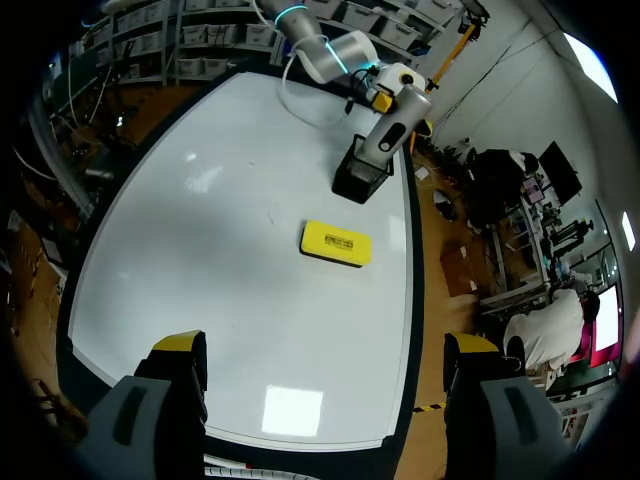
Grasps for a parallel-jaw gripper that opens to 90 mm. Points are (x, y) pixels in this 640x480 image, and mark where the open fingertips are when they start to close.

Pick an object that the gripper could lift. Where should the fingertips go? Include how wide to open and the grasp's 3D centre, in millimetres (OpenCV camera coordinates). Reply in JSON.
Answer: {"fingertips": [[341, 274], [346, 228]], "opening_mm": 84, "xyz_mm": [31, 9, 341]}

